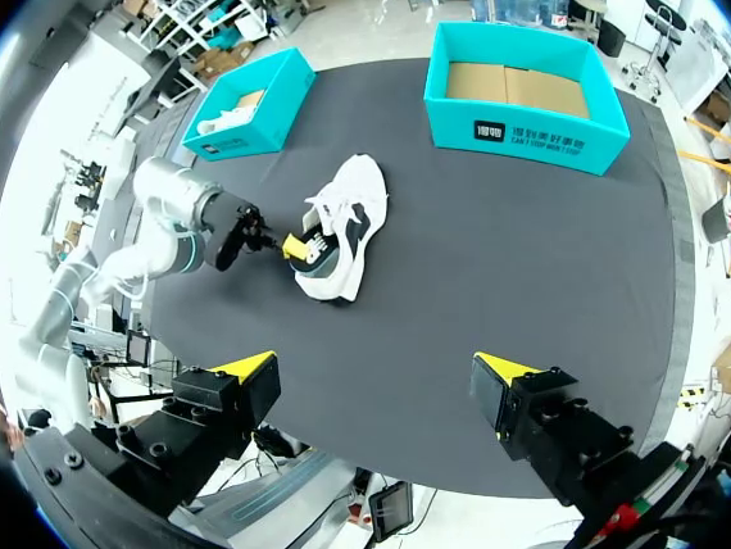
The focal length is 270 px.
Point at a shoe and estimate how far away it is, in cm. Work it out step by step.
Pixel: (349, 209)
Edges: (303, 217), (372, 235)
Span in pixels = √((372 − 303)² + (235 − 217)²) = 71 px
Real span ≈ 12.6 cm
Depth = focal length × real span / span in pixels = 270 × 12.6 / 71 = 47.9 cm
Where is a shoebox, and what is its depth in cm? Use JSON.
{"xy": [517, 91], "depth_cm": 47.3}
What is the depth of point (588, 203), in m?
0.391
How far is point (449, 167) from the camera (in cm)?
49.1
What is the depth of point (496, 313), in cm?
41.2
